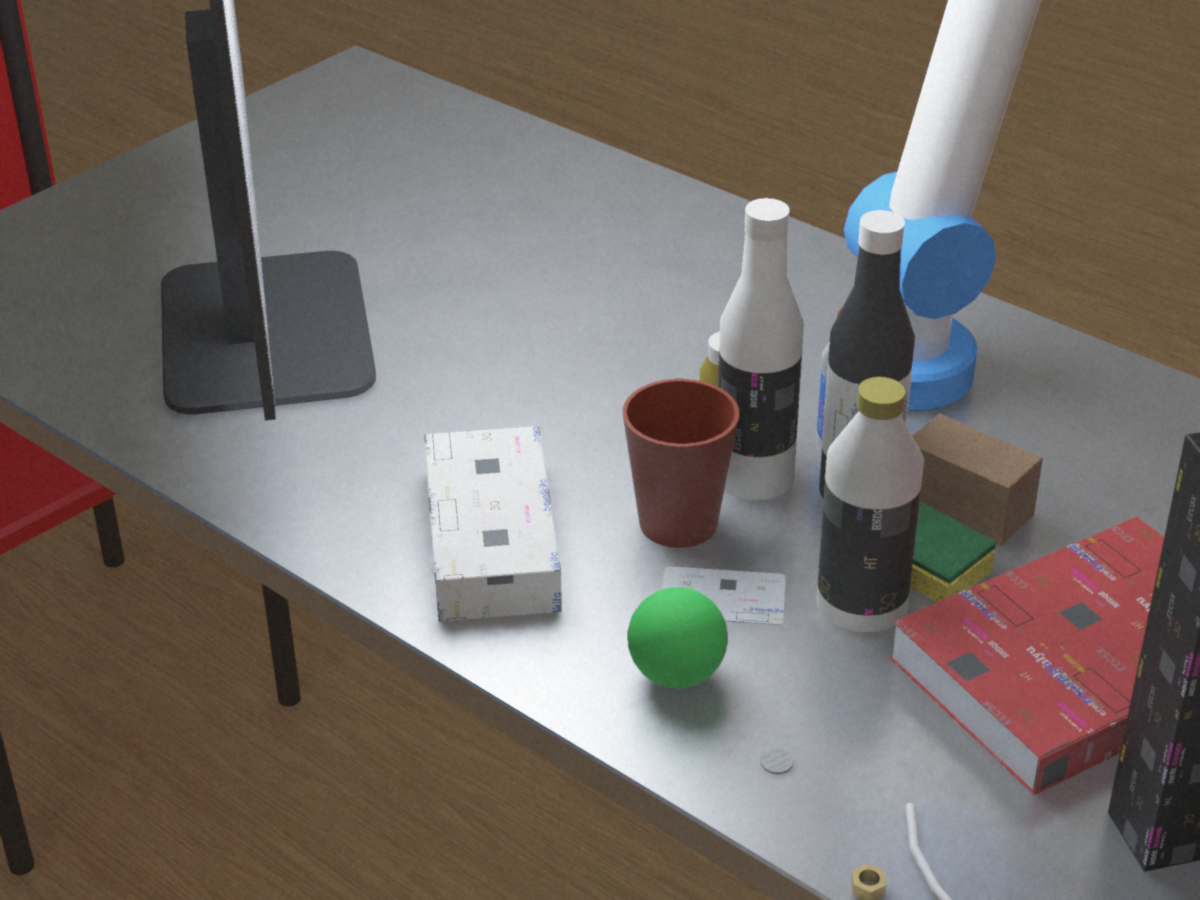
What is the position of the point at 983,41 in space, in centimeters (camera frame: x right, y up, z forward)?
(27.5, 29.2, 143.8)

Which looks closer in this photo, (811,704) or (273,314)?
(811,704)

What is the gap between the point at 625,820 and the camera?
2.31 meters

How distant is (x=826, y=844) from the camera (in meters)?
1.22

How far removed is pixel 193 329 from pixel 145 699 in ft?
3.06

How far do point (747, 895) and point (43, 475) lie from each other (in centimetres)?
88.7

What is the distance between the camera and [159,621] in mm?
2597

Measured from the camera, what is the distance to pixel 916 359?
62.27 inches

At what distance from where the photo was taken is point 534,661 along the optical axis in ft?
4.46

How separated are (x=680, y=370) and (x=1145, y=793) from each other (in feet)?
1.92

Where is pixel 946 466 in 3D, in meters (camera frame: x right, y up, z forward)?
(0.250, -0.012, 1.450)

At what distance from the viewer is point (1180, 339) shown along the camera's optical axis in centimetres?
310.8

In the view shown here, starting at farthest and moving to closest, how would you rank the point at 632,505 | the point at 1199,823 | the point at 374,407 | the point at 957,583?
1. the point at 374,407
2. the point at 632,505
3. the point at 957,583
4. the point at 1199,823

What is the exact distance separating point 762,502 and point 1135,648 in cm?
30.6

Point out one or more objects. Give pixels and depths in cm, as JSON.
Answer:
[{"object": "cup", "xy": [679, 472], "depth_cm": 140.1}, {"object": "monitor", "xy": [295, 284], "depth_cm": 172.9}]

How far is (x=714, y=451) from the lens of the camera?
54.99 inches

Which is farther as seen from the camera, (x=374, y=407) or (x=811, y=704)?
(x=374, y=407)

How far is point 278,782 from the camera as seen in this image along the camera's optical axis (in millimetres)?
2366
